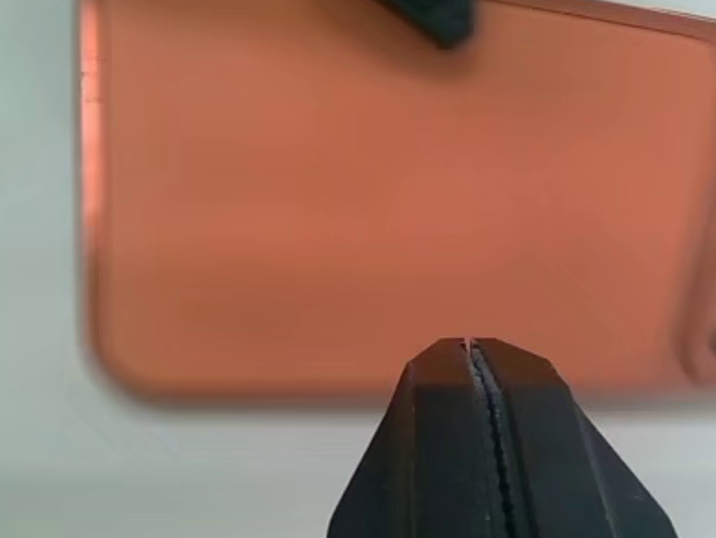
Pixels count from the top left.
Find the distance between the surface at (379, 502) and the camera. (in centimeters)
6.4 cm
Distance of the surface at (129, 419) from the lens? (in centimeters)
13.7 cm
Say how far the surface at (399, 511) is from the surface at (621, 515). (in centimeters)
1.9 cm
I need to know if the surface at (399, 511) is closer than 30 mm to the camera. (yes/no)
no
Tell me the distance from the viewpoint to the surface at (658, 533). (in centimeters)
6.0 cm
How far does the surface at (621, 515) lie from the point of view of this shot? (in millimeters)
60 mm
